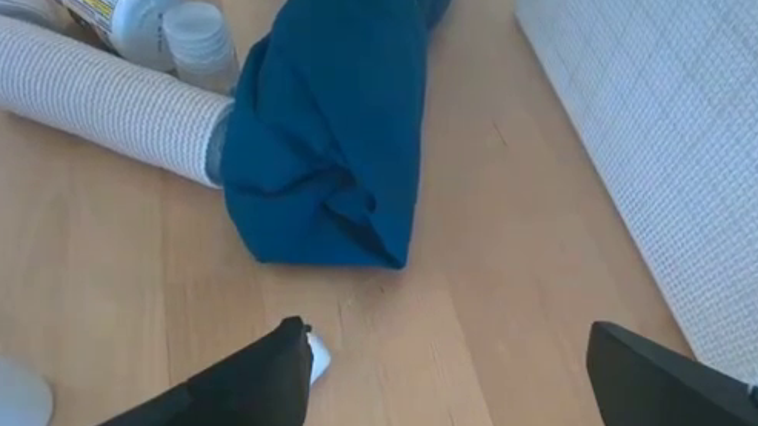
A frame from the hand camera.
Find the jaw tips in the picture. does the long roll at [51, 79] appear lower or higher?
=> higher
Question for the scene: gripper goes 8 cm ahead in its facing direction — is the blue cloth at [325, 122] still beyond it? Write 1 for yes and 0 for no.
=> 1
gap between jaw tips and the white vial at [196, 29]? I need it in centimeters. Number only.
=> 23.9
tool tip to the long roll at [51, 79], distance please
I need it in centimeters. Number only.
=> 26.6
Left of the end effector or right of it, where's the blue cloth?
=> left
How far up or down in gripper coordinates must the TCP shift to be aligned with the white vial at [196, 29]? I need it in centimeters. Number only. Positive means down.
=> -8.3
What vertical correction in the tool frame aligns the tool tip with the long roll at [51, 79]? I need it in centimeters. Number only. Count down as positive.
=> -5.9
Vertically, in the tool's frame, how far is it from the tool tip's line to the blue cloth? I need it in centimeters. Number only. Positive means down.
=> -4.0
